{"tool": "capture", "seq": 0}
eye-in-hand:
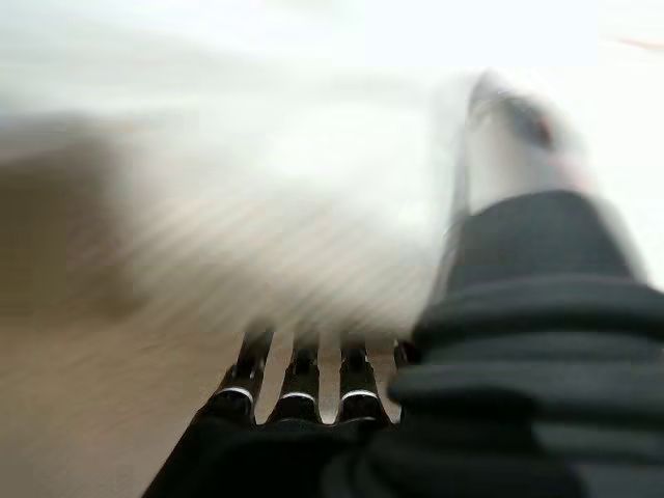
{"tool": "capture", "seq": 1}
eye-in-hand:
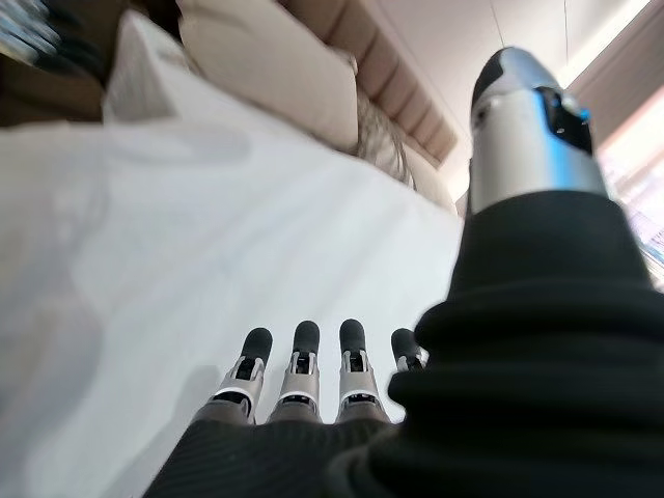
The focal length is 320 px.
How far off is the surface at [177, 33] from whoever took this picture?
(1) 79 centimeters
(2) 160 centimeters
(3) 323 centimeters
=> 1
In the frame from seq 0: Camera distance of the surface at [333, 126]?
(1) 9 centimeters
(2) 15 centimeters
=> 2
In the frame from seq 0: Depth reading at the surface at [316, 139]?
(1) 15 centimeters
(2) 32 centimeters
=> 1
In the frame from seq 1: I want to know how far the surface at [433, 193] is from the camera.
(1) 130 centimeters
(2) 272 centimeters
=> 1
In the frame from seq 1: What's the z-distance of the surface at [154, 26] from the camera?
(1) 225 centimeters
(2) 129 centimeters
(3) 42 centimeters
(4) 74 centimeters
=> 4
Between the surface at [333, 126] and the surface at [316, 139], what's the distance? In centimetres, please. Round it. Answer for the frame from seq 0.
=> 1 centimeter.
